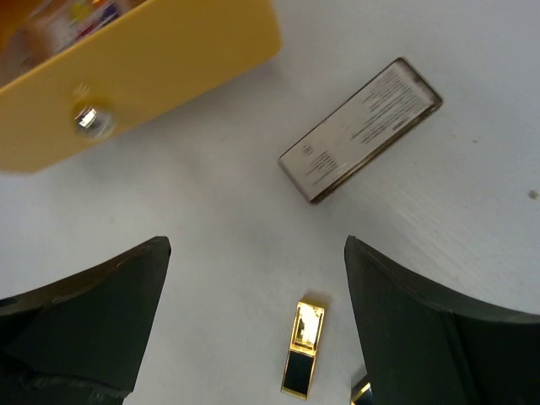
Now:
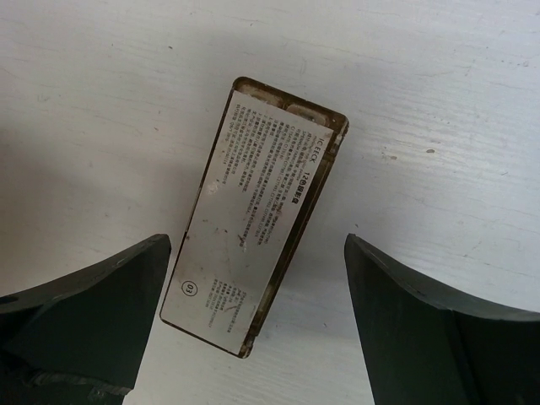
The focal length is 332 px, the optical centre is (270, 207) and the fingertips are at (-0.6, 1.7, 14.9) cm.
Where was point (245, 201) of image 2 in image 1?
[368, 116]
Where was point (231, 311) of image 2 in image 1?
[322, 173]
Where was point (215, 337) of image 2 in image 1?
[305, 183]
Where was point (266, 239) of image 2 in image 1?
[367, 142]
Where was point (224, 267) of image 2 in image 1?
[334, 146]
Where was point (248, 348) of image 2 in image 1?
[318, 200]
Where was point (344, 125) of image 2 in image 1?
[439, 103]
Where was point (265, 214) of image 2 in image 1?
[374, 128]
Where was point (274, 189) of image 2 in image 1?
[386, 118]
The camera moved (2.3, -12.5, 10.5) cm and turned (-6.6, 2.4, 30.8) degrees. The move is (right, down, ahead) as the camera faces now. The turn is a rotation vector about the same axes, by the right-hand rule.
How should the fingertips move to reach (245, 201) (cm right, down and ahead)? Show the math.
Match in image 1: (368, 116)
Lens distortion: small
Corrected for the turn = (368, 116) rotated by (6.6, -2.4, -30.8) degrees = (285, 40)
Parallax in y = 40 - 201 = -161 px
Pixels from centre = 40 - 207 = -167 px
Depth = (focal length · move down - pixels from centre · move ahead) / parallax = (332 · (-12.5) - (-167) · 10.5) / (-161) = (-4150 - (-1753.5)) / (-161) = -2396.5 / (-161) = 14.9 cm
Right of the camera = (x - centre x) · depth / focal length = (245 - 270) · 14.9 / 332 = -1.1 cm
Down from the camera = (y - centre y) · depth / focal length = (201 - 207) · 14.9 / 332 = -0.3 cm
From the fingertips = (right, down, depth) - fingertips = (-1.1, -0.3, 14.9) - (-0.6, 1.7, 14.9) = (-0.5, -2.0, 0.0) cm
Between the fingers? maybe
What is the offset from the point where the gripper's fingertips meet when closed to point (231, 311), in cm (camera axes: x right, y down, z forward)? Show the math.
Match in image 1: (322, 173)
Lens distortion: small
Corrected for the turn = (322, 173) rotated by (6.6, -2.4, -30.8) degrees = (274, 117)
Parallax in y = 117 - 311 = -194 px
Pixels from centre = 117 - 207 = -90 px
Depth = (focal length · move down - pixels from centre · move ahead) / parallax = (332 · (-12.5) - (-90) · 10.5) / (-194) = (-4150 - (-945)) / (-194) = -3205 / (-194) = 16.5 cm
Right of the camera = (x - centre x) · depth / focal length = (231 - 270) · 16.5 / 332 = -1.9 cm
Down from the camera = (y - centre y) · depth / focal length = (311 - 207) · 16.5 / 332 = 5.2 cm
From the fingertips = (right, down, depth) - fingertips = (-1.9, 5.2, 16.5) - (-0.6, 1.7, 14.9) = (-1.3, 3.5, 1.6) cm
Between the fingers? no
